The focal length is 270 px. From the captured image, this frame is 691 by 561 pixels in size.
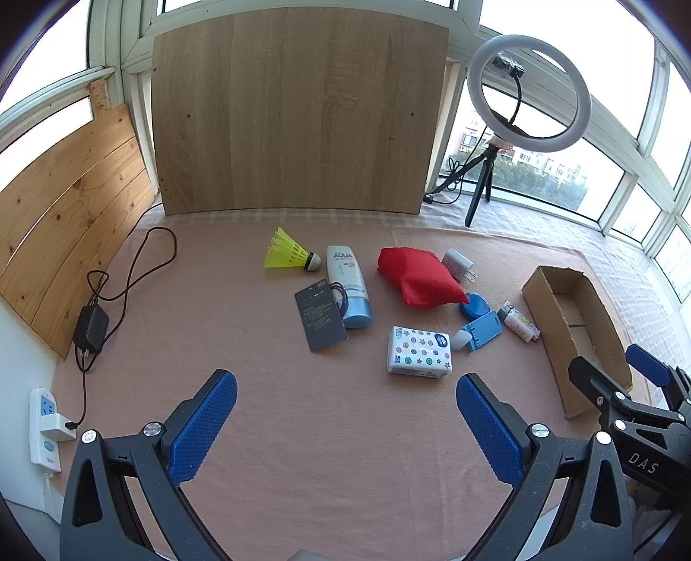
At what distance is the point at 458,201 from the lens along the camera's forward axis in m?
0.596

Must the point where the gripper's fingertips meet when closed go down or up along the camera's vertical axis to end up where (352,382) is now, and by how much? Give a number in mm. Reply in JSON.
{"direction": "down", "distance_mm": 66}

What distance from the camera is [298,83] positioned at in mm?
340

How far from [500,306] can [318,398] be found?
0.320m

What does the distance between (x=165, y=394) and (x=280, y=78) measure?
1.656 feet

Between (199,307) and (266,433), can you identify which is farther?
(199,307)

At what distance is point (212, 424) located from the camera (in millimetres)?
82

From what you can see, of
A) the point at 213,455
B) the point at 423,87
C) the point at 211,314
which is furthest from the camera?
the point at 423,87

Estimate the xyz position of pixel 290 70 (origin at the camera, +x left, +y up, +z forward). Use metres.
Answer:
(0.097, 0.377, 0.323)

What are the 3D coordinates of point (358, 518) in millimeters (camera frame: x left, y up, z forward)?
(-11, -223, 194)

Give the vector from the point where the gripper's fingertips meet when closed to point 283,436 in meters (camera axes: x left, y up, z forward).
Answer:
(0.066, -0.114, 0.115)

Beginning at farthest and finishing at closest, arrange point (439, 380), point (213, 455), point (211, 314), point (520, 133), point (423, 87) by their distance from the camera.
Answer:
point (520, 133), point (423, 87), point (211, 314), point (439, 380), point (213, 455)

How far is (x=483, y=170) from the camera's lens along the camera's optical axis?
0.483 m

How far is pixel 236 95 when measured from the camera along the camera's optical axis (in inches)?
13.29

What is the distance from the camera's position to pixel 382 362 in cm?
31.2

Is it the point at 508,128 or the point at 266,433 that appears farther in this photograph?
the point at 508,128

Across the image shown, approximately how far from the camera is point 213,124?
0.365 metres

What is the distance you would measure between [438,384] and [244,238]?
0.379 meters

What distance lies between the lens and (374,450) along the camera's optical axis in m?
0.244

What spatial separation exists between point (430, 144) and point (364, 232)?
0.715ft

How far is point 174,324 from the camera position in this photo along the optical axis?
310 mm

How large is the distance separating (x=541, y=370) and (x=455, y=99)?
0.536 m

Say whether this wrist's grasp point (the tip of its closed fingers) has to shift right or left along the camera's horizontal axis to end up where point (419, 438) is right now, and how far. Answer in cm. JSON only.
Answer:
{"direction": "right", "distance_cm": 8.0}

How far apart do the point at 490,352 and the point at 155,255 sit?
57.3 centimetres

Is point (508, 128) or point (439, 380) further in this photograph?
point (508, 128)

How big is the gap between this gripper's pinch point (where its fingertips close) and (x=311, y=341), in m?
0.194

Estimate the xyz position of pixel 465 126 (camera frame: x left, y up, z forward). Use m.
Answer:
(-0.283, 0.401, 0.497)
